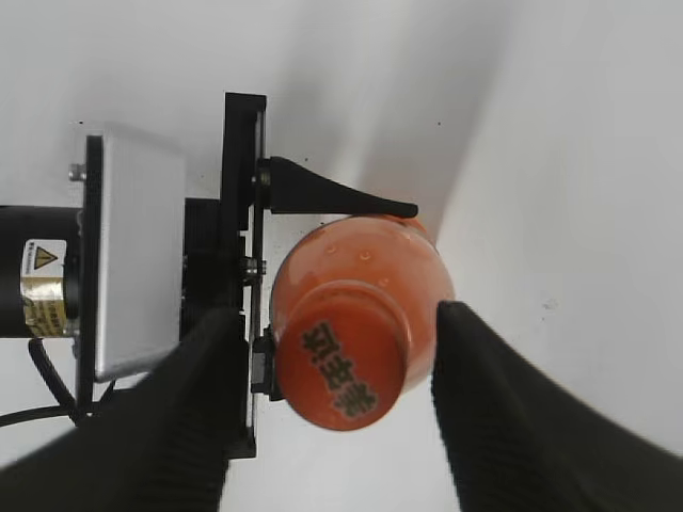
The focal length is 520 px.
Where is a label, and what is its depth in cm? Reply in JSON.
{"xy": [44, 255], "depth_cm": 21.1}
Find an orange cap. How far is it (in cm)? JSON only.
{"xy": [339, 360], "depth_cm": 11.6}
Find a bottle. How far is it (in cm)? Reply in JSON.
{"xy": [328, 340], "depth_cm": 11.6}
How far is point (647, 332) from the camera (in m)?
0.340
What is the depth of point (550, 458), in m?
0.065
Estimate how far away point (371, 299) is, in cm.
12.1
